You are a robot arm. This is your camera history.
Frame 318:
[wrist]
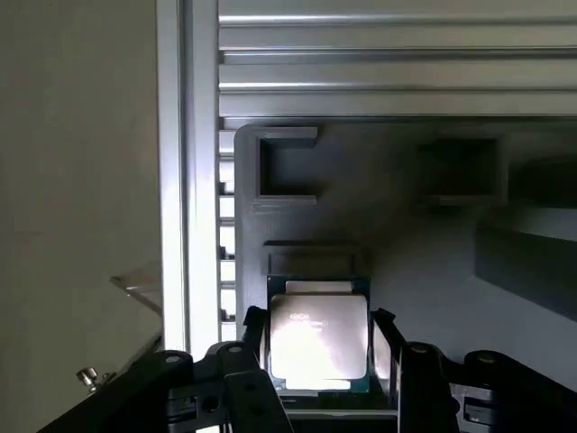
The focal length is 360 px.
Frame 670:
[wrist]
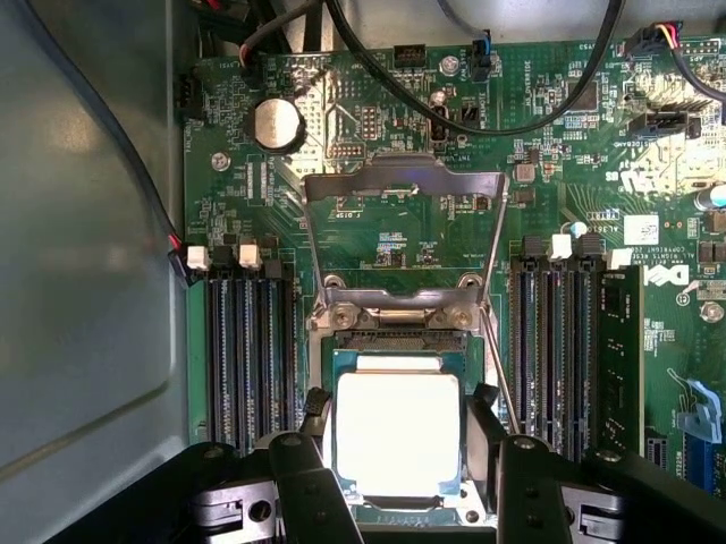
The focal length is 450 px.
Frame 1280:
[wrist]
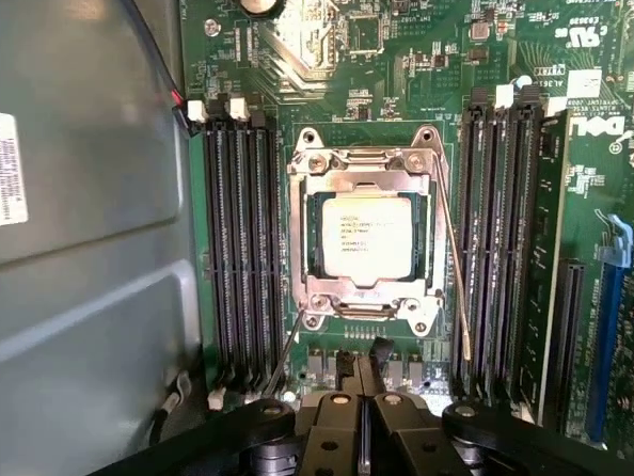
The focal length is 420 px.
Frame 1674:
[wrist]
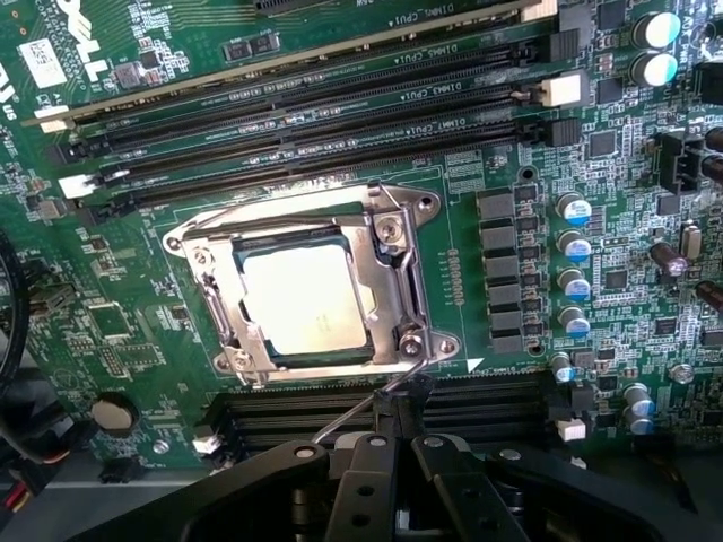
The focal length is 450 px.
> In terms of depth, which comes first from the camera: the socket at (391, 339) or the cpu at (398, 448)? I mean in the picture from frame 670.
the cpu
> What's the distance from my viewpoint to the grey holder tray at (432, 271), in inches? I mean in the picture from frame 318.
approx. 8.3 inches
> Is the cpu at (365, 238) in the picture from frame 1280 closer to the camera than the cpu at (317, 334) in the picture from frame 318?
no
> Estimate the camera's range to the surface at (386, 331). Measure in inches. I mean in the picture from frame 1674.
approx. 6.3 inches
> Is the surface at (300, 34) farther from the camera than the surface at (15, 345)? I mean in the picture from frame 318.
no
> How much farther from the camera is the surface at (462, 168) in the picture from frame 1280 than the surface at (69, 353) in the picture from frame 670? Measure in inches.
2.7 inches
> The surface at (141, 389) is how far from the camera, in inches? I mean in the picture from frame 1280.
approx. 7.3 inches
